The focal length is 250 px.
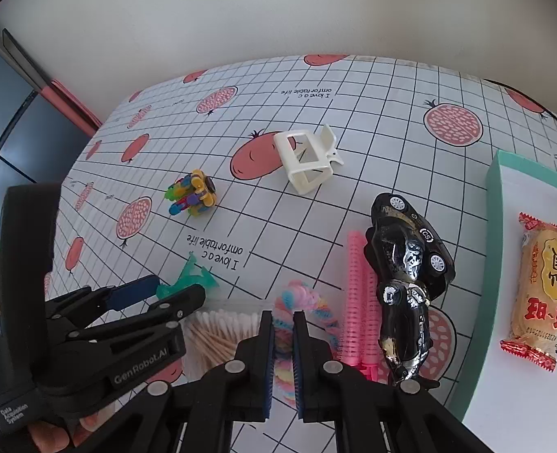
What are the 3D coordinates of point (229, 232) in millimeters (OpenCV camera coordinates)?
(-42, 5, 216)

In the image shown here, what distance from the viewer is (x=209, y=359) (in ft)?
0.460

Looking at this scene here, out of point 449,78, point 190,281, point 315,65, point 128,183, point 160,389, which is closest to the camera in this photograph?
point 160,389

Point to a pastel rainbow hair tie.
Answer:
(304,301)

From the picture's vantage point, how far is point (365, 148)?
8.16 inches

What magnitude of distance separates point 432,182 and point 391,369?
14.5cm

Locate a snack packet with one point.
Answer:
[544, 287]

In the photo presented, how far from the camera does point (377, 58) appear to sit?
270mm

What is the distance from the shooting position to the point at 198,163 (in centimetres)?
28.1

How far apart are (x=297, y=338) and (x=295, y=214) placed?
122 mm

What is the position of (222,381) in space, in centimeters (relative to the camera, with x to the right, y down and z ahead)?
(-1.7, 4.6, 6.4)

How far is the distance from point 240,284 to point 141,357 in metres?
0.105

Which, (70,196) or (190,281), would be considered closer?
(190,281)

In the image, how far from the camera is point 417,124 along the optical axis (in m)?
0.201

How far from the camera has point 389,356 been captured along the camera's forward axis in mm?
98

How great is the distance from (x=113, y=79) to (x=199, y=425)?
1112 mm

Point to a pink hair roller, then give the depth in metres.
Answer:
(359,291), 0.134 metres

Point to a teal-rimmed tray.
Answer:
(495, 218)

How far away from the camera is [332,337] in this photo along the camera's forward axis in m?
0.143

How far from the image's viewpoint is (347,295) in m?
0.137

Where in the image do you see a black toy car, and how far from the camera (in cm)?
[410,258], 11.1 cm

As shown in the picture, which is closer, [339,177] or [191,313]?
[191,313]
